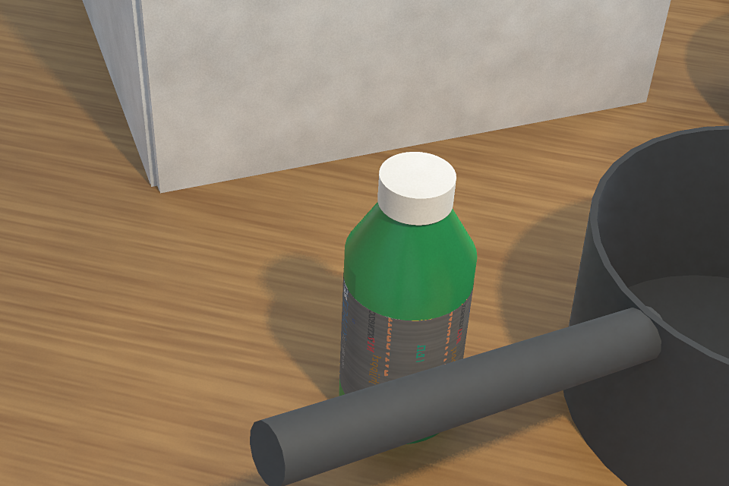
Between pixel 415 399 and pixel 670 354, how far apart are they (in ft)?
0.387

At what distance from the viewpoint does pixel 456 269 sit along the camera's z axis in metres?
0.448

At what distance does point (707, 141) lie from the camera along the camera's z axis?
0.535 metres

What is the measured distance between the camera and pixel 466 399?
14.98 inches

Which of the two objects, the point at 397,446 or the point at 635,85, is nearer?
the point at 397,446

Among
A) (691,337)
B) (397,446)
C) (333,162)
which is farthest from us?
(333,162)

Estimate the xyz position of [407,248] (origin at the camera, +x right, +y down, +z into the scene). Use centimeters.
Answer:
(1.7, 0.2, 44.0)

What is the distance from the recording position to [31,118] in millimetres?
680

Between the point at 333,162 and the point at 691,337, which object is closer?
the point at 691,337

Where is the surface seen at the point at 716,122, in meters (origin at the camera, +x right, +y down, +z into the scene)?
(0.220, -0.075, 0.707)

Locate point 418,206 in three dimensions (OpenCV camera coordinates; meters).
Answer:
(0.021, -0.014, 0.430)

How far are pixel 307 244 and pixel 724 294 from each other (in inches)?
8.57

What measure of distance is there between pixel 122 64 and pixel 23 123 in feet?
0.257

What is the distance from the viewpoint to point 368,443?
35.9 cm

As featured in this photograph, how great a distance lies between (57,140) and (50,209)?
0.210ft

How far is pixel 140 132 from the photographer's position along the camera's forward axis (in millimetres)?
633

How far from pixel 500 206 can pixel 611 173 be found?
137 mm

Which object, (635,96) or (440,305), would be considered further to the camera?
(635,96)

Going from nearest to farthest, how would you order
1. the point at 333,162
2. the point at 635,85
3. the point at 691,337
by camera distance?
the point at 691,337
the point at 333,162
the point at 635,85

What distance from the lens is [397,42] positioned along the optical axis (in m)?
0.623

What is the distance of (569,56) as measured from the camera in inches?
26.54

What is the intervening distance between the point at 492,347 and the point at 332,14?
195 millimetres

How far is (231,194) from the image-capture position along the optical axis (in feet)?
2.076
